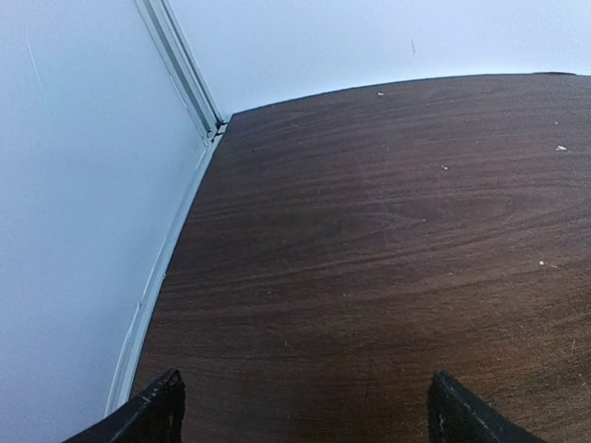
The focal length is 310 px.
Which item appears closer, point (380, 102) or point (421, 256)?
point (421, 256)

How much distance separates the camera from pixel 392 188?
0.233 metres

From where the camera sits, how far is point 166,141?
0.350 metres

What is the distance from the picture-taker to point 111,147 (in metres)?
0.259

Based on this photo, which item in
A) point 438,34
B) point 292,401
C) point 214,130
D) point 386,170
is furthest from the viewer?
point 214,130

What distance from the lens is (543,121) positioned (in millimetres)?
243

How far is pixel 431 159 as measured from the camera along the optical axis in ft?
0.804

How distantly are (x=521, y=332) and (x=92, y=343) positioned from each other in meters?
0.296

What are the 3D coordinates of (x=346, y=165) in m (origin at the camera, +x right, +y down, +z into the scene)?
(0.037, -0.057, 0.266)

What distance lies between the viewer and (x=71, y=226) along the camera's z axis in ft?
0.669

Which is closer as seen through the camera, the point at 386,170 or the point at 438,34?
the point at 386,170

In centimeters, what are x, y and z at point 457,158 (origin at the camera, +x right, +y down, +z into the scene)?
(13.0, -6.1, 23.7)

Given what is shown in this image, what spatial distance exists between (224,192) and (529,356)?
0.274m

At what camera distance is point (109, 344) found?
21.1 cm

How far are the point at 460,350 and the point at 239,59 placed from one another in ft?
1.387

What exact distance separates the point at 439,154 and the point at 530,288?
0.461 ft

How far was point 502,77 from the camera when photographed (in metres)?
0.318

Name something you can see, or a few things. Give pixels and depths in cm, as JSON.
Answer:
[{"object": "bench", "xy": [370, 231], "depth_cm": 21.2}]
